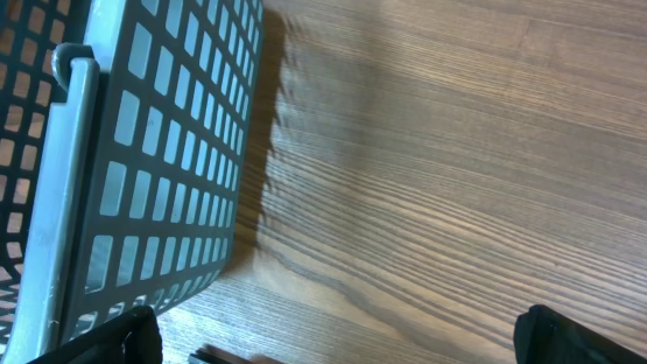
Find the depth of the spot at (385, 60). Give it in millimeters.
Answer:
The depth is 432 millimeters.
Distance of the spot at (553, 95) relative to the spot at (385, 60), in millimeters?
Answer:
I get 185 millimeters.
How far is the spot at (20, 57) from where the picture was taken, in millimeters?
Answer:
It's 421 millimeters away.
